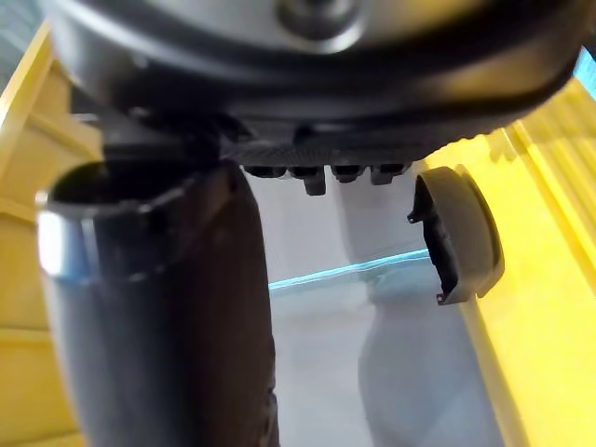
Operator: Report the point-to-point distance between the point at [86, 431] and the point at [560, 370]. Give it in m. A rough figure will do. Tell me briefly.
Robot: Straight line: 0.15m.
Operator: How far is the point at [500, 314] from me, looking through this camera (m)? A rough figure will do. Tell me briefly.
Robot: 0.13m, roughly.
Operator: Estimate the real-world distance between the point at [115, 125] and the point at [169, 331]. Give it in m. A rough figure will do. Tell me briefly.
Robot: Looks like 0.04m.
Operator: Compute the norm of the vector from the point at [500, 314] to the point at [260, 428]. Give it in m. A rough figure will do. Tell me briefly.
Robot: approx 0.12m
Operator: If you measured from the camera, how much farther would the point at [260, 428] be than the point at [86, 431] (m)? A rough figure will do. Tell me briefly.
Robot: 0.02m.
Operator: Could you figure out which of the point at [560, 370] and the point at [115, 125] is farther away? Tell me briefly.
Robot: The point at [560, 370], it's more distant.
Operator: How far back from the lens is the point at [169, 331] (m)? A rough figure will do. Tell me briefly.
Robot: It's about 0.05m away.
